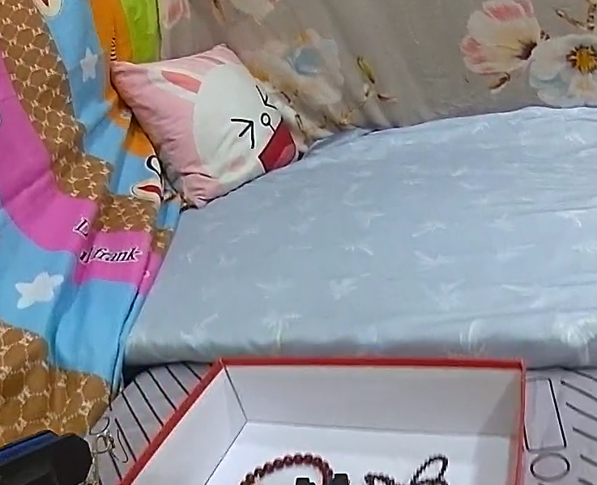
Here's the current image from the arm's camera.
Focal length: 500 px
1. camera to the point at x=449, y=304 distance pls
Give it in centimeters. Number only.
42.4
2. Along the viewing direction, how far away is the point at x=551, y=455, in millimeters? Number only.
276
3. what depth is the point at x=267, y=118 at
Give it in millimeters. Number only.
1102
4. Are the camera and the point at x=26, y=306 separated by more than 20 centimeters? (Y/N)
Y
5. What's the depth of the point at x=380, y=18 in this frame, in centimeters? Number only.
101.7
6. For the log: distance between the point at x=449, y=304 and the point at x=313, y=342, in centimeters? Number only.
12.3
